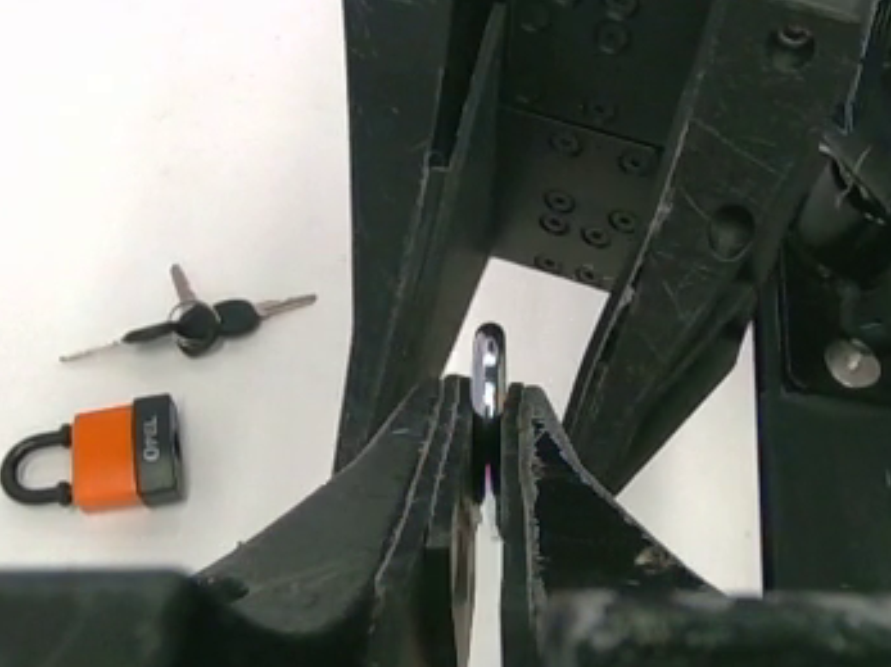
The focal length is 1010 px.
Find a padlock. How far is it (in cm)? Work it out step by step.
Location: (127, 447)
Edge pixels: (2, 466), (178, 449)
Size in pixels = sqrt((178 - 2)^2 + (466 - 449)^2) = 177 px
Real size: about 7.6 cm
Distance from the camera = focal length * real size / size in pixels = 1010 * 7.6 / 177 = 43.4 cm
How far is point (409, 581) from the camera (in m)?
0.077
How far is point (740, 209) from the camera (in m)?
0.170
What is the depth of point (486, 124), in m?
0.193
